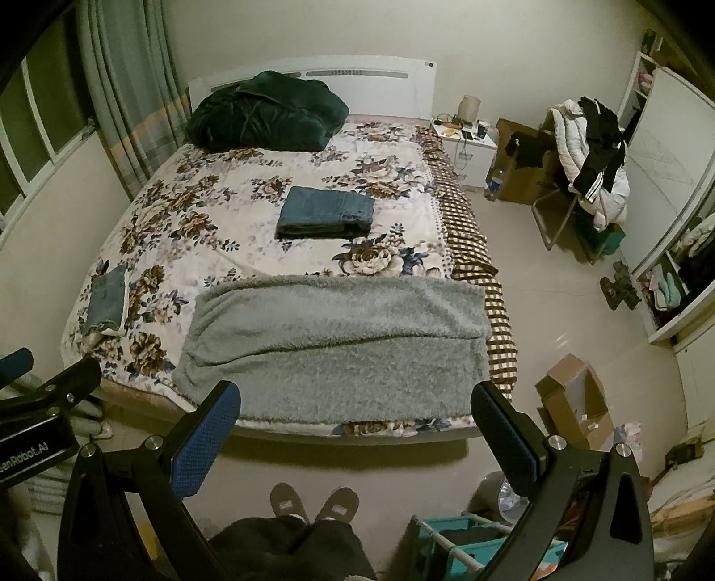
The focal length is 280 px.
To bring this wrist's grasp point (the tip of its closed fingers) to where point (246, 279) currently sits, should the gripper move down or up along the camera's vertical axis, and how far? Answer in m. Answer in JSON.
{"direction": "up", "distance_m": 0.104}

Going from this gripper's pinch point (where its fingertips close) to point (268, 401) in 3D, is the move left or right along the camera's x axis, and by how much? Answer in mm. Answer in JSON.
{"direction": "left", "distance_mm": 217}

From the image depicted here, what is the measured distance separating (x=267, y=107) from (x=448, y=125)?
3.915ft

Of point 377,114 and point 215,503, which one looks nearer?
point 215,503

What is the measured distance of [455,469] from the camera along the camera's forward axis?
2.959 ft

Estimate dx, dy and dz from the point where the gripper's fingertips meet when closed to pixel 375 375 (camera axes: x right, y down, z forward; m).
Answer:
(0.050, 0.146, 0.534)

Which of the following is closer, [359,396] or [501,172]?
[359,396]

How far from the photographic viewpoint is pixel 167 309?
2.432 feet

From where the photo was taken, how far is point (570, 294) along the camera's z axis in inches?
53.76

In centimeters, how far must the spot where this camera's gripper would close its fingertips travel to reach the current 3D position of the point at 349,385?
55.2

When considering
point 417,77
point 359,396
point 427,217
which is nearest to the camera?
point 359,396

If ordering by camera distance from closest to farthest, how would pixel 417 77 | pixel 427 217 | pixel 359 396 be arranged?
pixel 359 396 < pixel 427 217 < pixel 417 77

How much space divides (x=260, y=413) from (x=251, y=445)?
1.530ft

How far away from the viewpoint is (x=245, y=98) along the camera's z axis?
1104 millimetres

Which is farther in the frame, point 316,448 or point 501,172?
point 501,172

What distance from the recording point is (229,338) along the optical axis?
694 mm

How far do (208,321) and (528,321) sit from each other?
147.1 cm

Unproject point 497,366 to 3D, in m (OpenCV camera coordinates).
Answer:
(0.392, 0.178, 0.671)

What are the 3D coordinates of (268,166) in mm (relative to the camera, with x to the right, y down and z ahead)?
(-410, -638, 1142)

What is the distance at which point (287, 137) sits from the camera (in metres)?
1.19

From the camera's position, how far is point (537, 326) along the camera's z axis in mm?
1251

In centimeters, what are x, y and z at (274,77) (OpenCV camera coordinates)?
(-47.4, -132.4, 116.4)

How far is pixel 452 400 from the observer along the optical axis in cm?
63.4

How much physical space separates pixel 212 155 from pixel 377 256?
3.816ft

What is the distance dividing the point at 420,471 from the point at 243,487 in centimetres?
70.5

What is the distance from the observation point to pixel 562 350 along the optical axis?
1169mm

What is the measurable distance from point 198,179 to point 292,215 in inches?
27.07
